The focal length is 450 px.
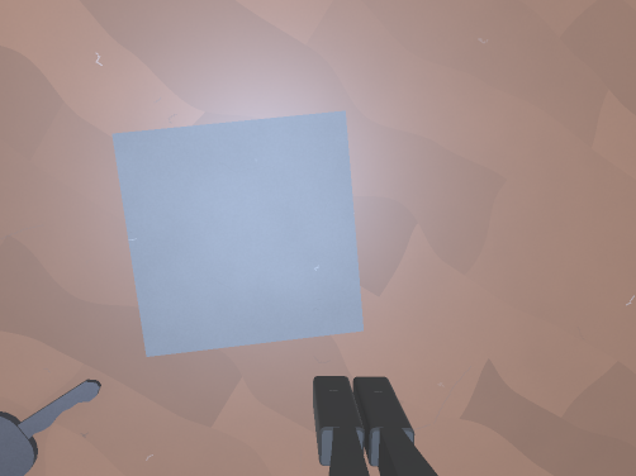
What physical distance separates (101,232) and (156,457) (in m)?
0.09

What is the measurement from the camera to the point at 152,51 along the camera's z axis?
0.15 m

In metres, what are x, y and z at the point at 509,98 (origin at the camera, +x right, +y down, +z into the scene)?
(0.070, -0.051, 0.166)

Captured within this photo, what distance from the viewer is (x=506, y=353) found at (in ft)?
0.60

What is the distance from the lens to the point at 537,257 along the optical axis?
0.18 meters

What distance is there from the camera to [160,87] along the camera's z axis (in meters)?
0.15

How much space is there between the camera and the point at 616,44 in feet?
0.55

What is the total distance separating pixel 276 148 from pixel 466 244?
0.08 m

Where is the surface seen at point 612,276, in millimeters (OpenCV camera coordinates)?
(115, 15, 183)

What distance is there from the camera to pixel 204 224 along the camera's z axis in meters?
0.16

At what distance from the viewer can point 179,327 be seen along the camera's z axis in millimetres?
163

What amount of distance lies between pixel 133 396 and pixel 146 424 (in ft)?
0.04

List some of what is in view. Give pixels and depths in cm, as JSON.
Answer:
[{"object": "key", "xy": [9, 441], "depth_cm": 16.1}, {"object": "tile", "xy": [241, 232], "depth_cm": 16.0}]

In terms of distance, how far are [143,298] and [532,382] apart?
0.512 ft

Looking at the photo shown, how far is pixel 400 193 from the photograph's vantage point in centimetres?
16.7
